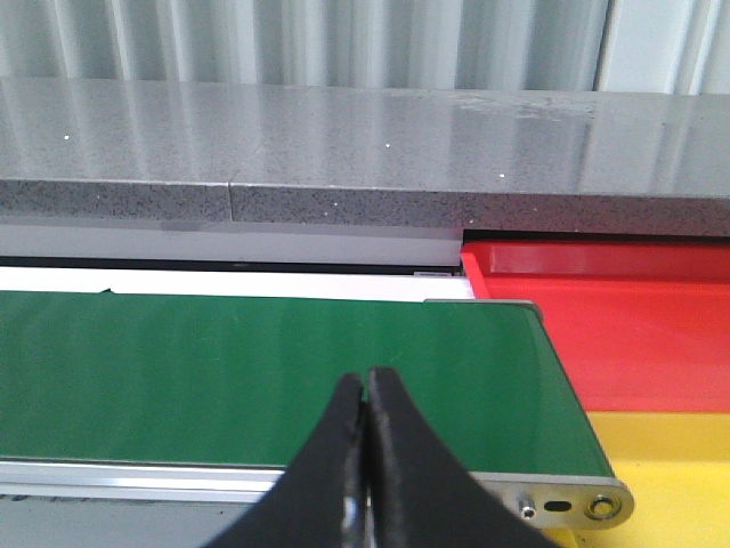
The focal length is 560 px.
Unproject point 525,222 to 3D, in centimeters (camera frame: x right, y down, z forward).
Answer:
(14.4, -3.7, 51.4)

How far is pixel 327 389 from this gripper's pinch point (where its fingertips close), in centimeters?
18.3

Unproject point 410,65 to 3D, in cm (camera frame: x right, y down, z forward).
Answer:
(7.8, -36.7, 105.1)

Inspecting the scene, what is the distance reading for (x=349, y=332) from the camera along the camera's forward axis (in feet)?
1.122

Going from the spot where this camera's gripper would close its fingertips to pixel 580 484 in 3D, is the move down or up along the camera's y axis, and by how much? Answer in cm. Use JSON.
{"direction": "down", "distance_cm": 6.2}

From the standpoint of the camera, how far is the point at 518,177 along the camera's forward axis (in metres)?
0.545

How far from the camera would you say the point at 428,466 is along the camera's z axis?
7.8 cm

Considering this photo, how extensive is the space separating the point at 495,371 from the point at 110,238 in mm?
420

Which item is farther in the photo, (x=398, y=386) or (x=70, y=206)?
(x=70, y=206)

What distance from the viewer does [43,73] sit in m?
1.068

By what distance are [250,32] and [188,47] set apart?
0.123 m

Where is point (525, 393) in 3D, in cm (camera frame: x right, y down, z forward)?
(8.2, 6.9, 29.3)

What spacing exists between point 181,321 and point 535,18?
2.966 feet

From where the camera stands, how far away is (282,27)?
1048 millimetres

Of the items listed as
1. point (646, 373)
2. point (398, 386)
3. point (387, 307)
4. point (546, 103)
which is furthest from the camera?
point (546, 103)

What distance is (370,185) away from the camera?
518mm

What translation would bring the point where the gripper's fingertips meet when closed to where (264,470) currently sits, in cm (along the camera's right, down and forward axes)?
(-4.7, 6.0, 12.9)

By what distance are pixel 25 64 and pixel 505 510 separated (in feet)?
4.127

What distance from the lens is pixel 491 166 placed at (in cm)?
58.1

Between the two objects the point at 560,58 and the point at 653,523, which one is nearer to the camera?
the point at 653,523

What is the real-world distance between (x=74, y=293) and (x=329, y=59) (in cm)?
79.9

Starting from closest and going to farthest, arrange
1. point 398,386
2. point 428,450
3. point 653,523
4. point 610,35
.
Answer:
point 428,450 → point 398,386 → point 653,523 → point 610,35

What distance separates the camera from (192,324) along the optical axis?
1.146ft

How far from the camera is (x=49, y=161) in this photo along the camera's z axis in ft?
1.859

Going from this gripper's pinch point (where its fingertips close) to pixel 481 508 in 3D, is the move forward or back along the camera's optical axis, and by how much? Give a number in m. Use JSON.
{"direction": "back", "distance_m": 0.050}

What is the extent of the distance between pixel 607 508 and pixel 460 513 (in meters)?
0.213

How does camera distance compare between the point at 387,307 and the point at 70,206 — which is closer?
the point at 387,307
